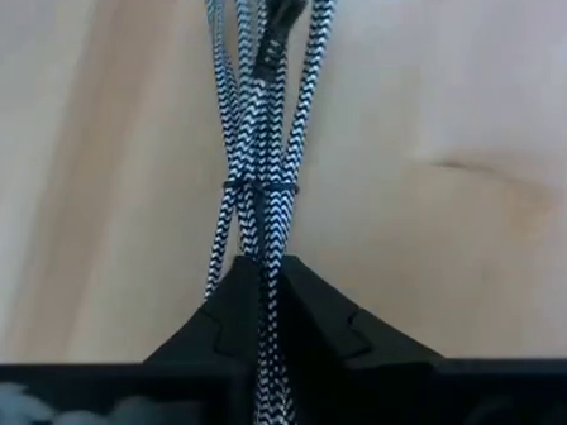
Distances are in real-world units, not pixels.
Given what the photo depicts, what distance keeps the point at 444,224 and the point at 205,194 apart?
70 mm

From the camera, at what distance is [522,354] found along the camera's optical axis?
0.379 feet

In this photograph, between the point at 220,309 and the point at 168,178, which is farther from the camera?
the point at 168,178

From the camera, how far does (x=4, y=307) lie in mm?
129

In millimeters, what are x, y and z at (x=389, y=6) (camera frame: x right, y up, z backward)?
(33, 64, -133)

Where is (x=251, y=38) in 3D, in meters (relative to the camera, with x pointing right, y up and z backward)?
(-0.009, 0.048, -0.113)

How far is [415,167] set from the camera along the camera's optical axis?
0.409 ft

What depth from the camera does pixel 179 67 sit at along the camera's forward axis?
13.6 cm

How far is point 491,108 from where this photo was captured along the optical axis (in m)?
0.125

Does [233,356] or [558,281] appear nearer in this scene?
[233,356]

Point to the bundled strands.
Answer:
(263, 268)

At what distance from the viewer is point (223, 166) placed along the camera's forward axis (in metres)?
0.129

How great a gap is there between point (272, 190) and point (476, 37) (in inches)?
3.18

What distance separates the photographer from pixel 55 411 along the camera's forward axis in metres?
0.032

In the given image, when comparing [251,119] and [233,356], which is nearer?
[233,356]

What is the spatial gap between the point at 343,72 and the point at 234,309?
0.287ft

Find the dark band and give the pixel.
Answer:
[261, 185]

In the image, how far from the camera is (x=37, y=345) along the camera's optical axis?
12.6 centimetres

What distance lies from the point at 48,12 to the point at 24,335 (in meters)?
0.117
